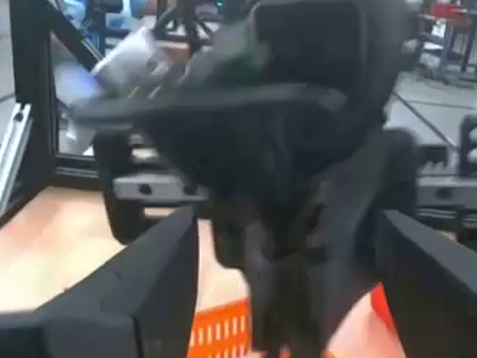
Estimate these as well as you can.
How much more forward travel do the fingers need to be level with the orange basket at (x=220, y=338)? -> ~0.180 m
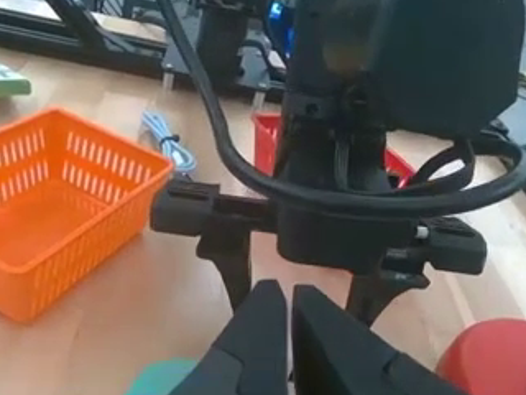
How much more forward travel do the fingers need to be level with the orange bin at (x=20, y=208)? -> ~0.274 m
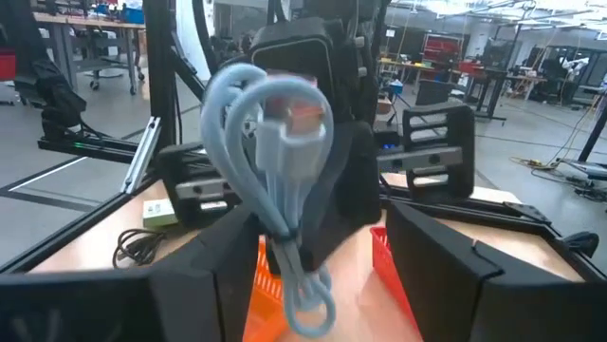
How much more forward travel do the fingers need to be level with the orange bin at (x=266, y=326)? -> ~0.117 m
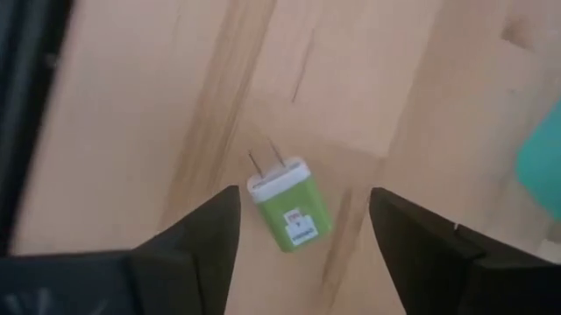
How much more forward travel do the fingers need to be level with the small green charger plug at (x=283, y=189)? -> ~0.029 m
